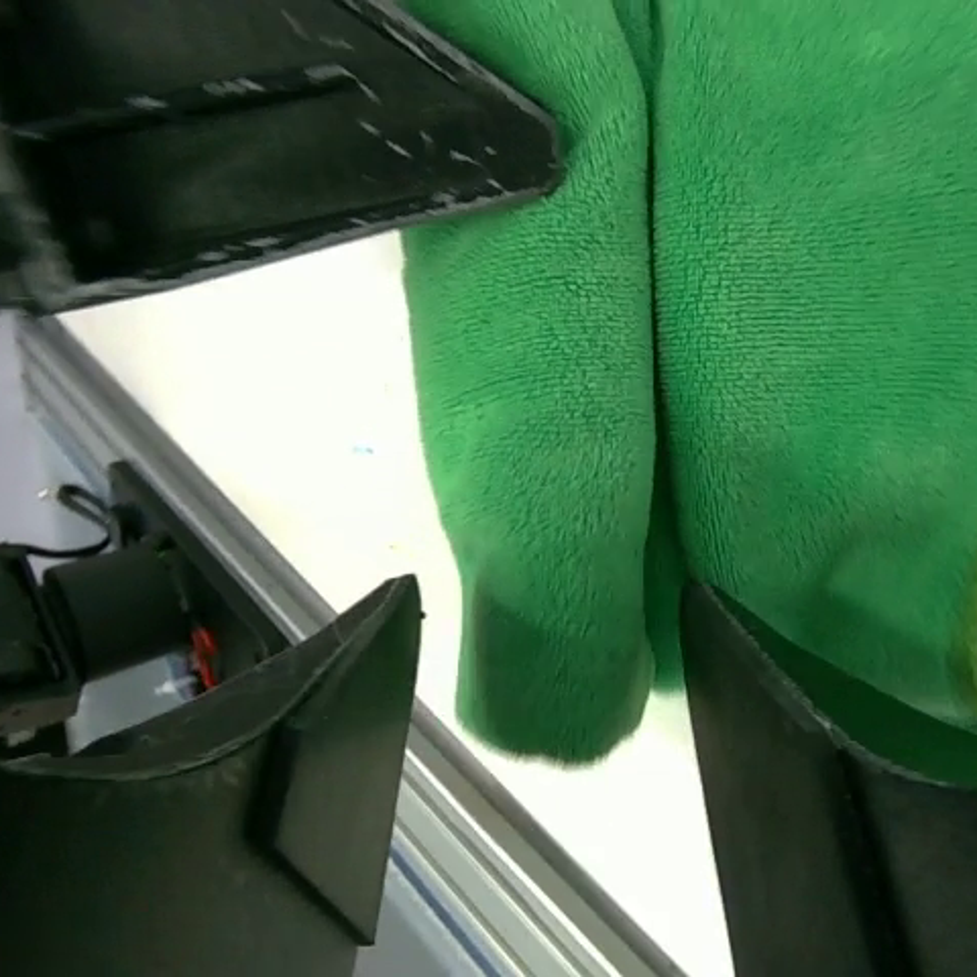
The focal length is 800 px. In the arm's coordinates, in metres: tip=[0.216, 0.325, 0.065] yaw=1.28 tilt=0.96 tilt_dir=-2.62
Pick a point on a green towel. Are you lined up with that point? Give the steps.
Green towel: pixel (908, 316)
Where the gripper would land, going straight down: (548, 597)
Offset right in the picture ~ 0.046 m
Offset up in the picture ~ 0.052 m
Picture right, in the arm's axes = (cos(yaw), sin(yaw)) = (cos(1.28), sin(1.28)) = (0.287, 0.958)
Picture up, in the arm's axes = (-sin(yaw), cos(yaw)) = (-0.958, 0.287)
Move = offset right * picture right + offset up * picture up = 0.046 * (0.287, 0.958) + 0.052 * (-0.958, 0.287) = (-0.037, 0.059) m
New position = tip + move = (0.216, 0.325) + (-0.037, 0.059) = (0.179, 0.384) m
Length of the move = sqrt((-0.037)**2 + 0.059**2) = 0.070 m
Lined up (within 0.02 m)? 0.070 >= 0.02, so no
